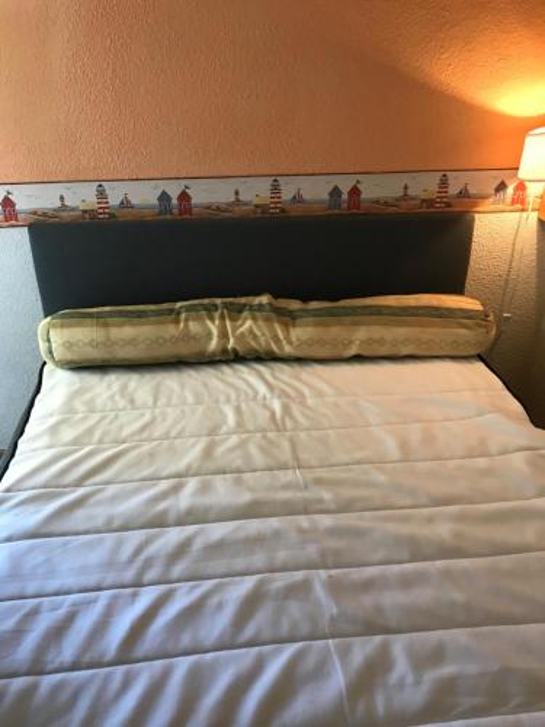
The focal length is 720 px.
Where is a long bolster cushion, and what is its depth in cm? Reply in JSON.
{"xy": [269, 329], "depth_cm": 217.2}
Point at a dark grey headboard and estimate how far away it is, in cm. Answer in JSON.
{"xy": [249, 256], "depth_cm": 236.4}
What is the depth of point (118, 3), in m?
2.092
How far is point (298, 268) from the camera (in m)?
2.397
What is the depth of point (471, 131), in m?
2.343
